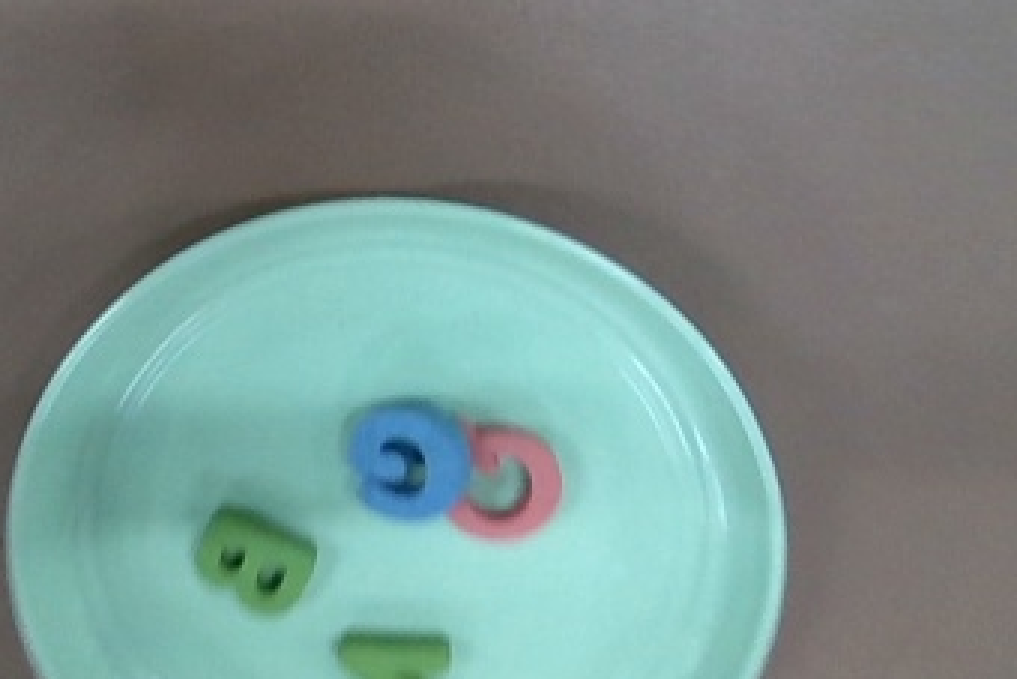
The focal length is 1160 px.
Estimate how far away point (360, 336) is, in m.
0.298
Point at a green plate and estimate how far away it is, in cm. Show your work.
Pixel: (608, 632)
Opposite edges: (7, 544), (782, 544)
Apparent span = 782 - 7 = 775 px
Physical span: about 19.6 cm
Depth = focal length * physical span / apparent span = 1160 * 19.6 / 775 = 29.3 cm
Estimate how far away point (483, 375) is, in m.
0.299
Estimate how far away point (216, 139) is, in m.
0.285
